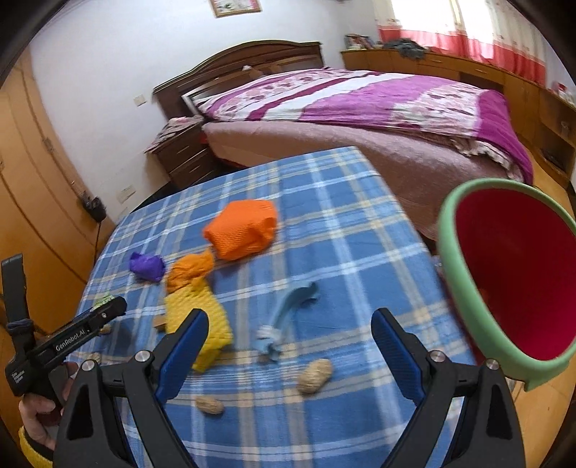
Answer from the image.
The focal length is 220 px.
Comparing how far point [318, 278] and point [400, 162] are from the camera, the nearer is point [318, 278].
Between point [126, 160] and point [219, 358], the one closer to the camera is point [219, 358].
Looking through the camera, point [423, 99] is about 25.5 in away.
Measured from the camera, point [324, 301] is 7.4 in away.
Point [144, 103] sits 49.2 in from the camera.
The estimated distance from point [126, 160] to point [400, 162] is 77.5 in.
